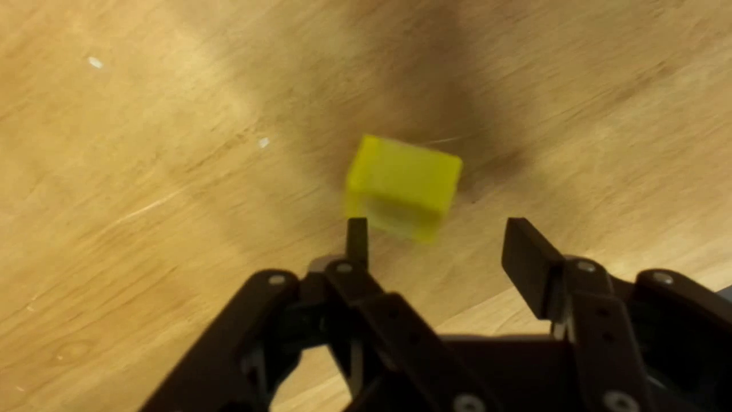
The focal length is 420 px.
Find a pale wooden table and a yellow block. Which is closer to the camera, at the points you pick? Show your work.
Pale wooden table: pixel (143, 320), depth ≈ 24.0 cm
Yellow block: pixel (404, 177), depth ≈ 16.6 cm
Compare the depths: 16.6 < 24.0
Closer: yellow block
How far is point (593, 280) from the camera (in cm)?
11.7
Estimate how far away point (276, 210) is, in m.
0.213
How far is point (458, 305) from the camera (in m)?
0.243
